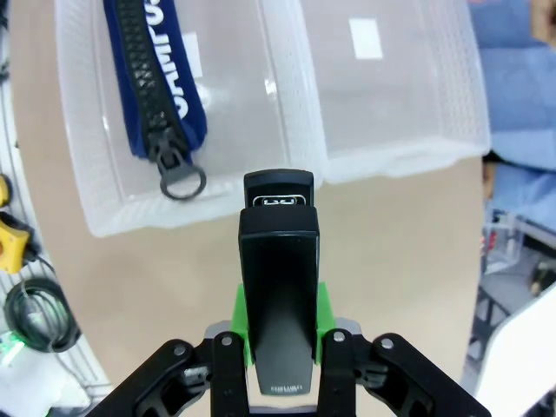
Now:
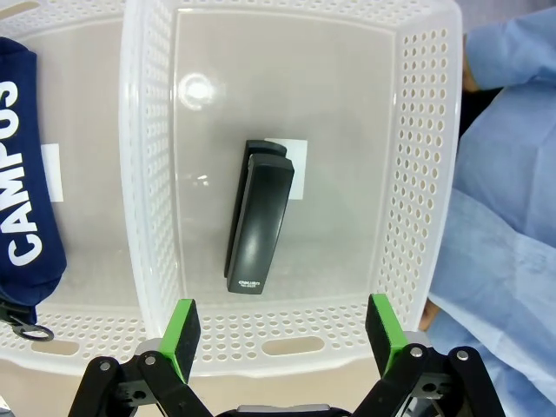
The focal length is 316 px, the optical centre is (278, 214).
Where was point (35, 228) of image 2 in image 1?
[181, 93]
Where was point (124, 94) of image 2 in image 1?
out of view
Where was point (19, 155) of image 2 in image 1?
[166, 36]
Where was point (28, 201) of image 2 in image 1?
[175, 71]
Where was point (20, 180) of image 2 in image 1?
[168, 54]
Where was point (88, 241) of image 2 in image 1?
[226, 108]
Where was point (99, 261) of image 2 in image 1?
[237, 124]
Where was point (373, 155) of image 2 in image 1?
[419, 30]
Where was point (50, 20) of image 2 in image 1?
out of view
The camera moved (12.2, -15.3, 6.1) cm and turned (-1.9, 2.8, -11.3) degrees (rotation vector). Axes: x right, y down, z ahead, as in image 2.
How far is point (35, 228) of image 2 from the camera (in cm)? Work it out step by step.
In image 1: (181, 93)
Lens distortion: too large to triangulate
Depth by eye ≈ 20.7 cm
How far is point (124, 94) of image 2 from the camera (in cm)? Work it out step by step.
In image 1: out of view, so can't triangulate
Depth by eye ≈ 14.9 cm
